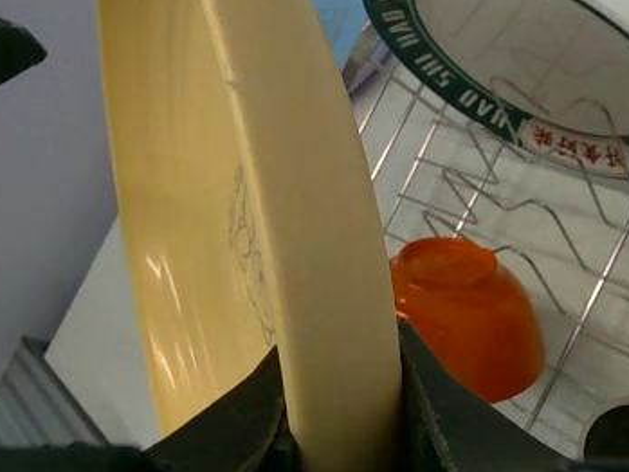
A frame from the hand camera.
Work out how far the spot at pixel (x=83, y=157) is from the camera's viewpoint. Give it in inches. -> 32.1 inches.
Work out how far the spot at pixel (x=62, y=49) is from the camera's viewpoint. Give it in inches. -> 30.0 inches.
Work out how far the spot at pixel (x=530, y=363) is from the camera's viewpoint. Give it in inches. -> 14.3 inches.
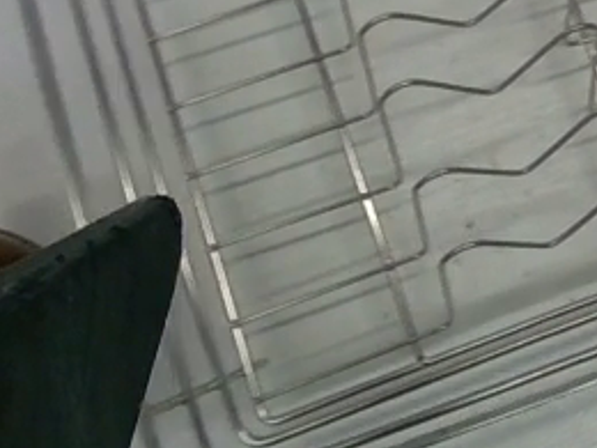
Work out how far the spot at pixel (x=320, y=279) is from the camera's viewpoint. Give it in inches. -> 15.0 inches.
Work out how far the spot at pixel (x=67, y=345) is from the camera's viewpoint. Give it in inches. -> 4.8 inches.
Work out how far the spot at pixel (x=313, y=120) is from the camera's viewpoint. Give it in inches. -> 15.3 inches.
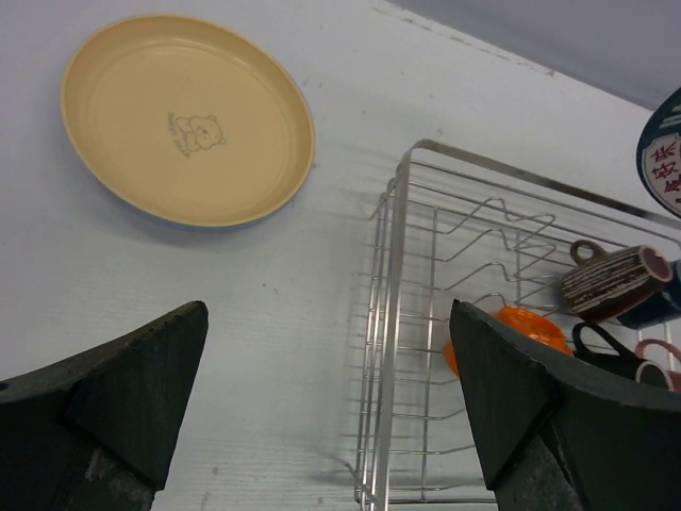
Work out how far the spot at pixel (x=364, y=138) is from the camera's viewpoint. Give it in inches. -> 17.6 inches.
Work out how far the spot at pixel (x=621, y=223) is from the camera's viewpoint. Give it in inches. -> 21.9 inches.
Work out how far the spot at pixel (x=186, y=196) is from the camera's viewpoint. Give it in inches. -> 13.2 inches.
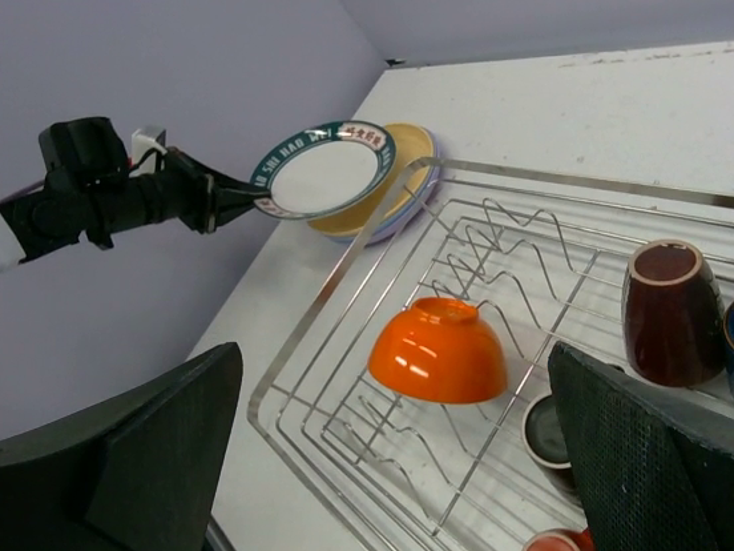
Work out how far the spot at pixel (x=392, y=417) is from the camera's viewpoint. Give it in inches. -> 20.4 inches.
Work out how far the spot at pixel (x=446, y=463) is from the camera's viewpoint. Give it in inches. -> 17.9 inches.
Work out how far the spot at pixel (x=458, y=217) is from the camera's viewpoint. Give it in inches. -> 23.9 inches.
